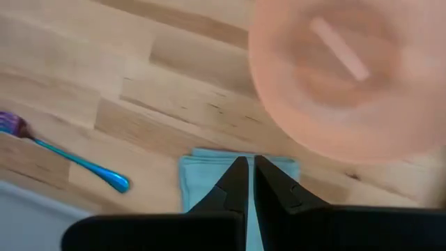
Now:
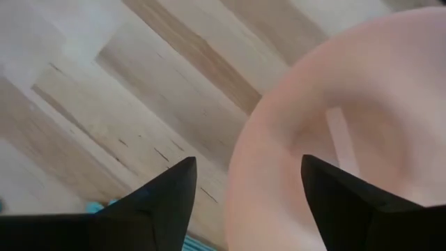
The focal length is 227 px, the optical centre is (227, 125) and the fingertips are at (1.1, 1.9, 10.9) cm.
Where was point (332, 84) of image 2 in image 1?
[306, 2]
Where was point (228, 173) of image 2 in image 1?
[259, 97]
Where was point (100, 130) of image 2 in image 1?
[168, 106]
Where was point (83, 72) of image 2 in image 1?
[145, 73]
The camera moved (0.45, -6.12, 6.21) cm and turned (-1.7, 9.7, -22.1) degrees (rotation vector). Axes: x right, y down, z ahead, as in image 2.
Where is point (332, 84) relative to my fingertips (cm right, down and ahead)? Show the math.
In image 1: (306, 2)
Lens distortion: small
Corrected for the turn = (306, 2) rotated by (1.7, -9.7, 22.1) degrees = (306, 31)
Shift in y = 31 - 84 = -53 px
Pixels from centre = 31 - 125 = -94 px
Depth = (focal length × move down - pixels from centre × move ahead) / shift = (227 × (-6.12) - (-94) × 6.21) / (-53) = (-1389.24 - (-583.74)) / (-53) = -805.5 / (-53) = 15.2 cm
Right of the camera = (x - centre x) × depth / focal length = (332 - 227) × 15.2 / 227 = 7.0 cm
Down from the camera = (y - centre y) × depth / focal length = (84 - 125) × 15.2 / 227 = -2.7 cm
From the fingertips = (right, down, depth) - fingertips = (7.0, -2.7, 15.2) - (1.1, 1.9, 10.9) = (5.9, -4.6, 4.3) cm
Would closing now pinch that exact spot? no
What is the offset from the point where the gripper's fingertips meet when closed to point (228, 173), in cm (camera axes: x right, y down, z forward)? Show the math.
In image 1: (259, 97)
Lens distortion: small
Corrected for the turn = (259, 97) rotated by (1.7, -9.7, 22.1) degrees = (231, 97)
Shift in y = 97 - 173 = -76 px
Pixels from centre = 97 - 125 = -28 px
Depth = (focal length × move down - pixels from centre × move ahead) / shift = (227 × (-6.12) - (-28) × 6.21) / (-76) = (-1389.24 - (-173.88)) / (-76) = -1215.36 / (-76) = 16.0 cm
Right of the camera = (x - centre x) × depth / focal length = (228 - 227) × 16.0 / 227 = 0.1 cm
Down from the camera = (y - centre y) × depth / focal length = (173 - 125) × 16.0 / 227 = 3.4 cm
From the fingertips = (right, down, depth) - fingertips = (0.1, 3.4, 16.0) - (1.1, 1.9, 10.9) = (-1.0, 1.5, 5.1) cm
Would closing now pinch that exact spot? no
